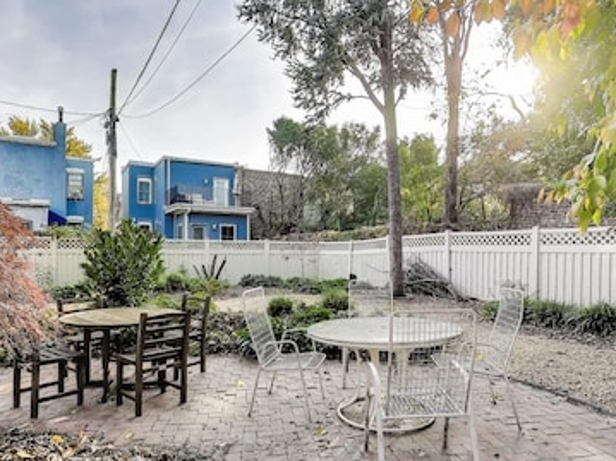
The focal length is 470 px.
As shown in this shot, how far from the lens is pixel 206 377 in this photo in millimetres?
4667

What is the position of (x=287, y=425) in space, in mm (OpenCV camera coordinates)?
(-150, 1450, 3384)

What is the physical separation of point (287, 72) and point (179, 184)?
1357 centimetres

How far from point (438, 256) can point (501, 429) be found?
7.85 metres

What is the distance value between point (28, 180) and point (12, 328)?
16683 mm

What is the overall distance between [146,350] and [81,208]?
18403 mm

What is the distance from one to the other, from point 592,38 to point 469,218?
36.2 feet

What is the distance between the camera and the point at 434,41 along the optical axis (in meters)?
11.0

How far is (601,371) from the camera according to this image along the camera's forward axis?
475 centimetres

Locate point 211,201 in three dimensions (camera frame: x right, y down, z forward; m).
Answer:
(-4.77, -1.40, 23.45)

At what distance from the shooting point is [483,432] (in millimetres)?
3213

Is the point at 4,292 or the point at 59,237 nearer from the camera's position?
the point at 4,292

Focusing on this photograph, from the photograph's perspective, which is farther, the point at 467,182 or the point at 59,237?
the point at 467,182

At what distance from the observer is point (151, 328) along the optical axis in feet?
12.9

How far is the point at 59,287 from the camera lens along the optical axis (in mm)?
11072

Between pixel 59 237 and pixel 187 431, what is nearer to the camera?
pixel 187 431

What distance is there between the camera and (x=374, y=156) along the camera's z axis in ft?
70.5

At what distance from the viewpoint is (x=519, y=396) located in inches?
159

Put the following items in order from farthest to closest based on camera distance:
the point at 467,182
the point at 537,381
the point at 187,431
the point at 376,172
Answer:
1. the point at 376,172
2. the point at 467,182
3. the point at 537,381
4. the point at 187,431

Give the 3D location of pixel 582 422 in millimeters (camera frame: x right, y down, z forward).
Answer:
(2057, 1443, 3408)

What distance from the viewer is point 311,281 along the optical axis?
14.2 meters

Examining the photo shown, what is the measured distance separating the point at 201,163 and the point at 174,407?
2032cm

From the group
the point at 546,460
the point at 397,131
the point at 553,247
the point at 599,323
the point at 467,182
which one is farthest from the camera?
the point at 467,182
